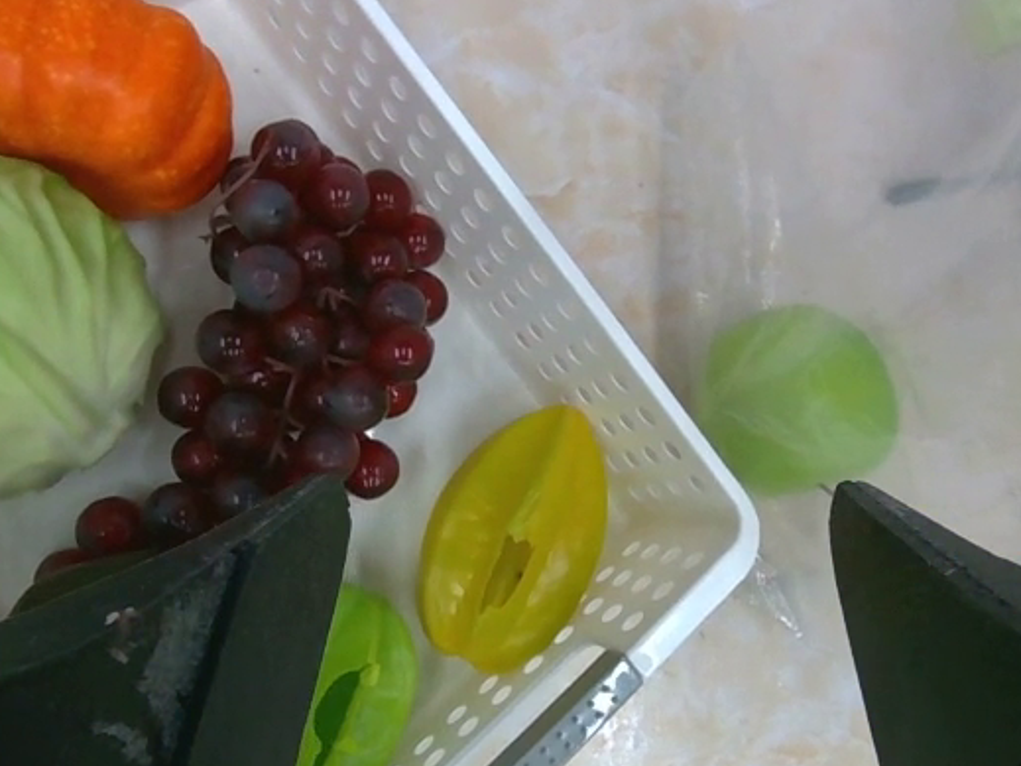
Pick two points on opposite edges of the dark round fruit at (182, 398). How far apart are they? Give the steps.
Physical span ≈ 2.0 cm
Endpoints: (168, 421), (203, 368)
Span in the image = √((203 − 168)² + (421 − 368)²) = 64 px
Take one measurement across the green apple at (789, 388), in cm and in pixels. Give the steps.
Physical span ≈ 7.1 cm
Endpoints: (764, 311), (822, 485)
Span in the image = √((822 − 764)² + (485 − 311)²) = 183 px
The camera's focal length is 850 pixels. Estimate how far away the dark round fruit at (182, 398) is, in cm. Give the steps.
Depth = focal length × physical span ÷ span in the image = 850 × 2.0 ÷ 64 = 26.6 cm
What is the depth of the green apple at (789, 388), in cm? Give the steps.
Depth = focal length × physical span ÷ span in the image = 850 × 7.1 ÷ 183 = 33.0 cm
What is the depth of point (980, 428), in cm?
42.6
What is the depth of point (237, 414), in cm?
26.2
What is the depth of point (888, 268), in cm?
42.0
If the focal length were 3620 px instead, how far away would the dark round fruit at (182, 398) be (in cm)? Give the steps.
Depth = focal length × physical span ÷ span in the image = 3620 × 2.0 ÷ 64 = 113.1 cm
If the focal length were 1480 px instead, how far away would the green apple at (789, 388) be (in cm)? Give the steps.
Depth = focal length × physical span ÷ span in the image = 1480 × 7.1 ÷ 183 = 57.4 cm
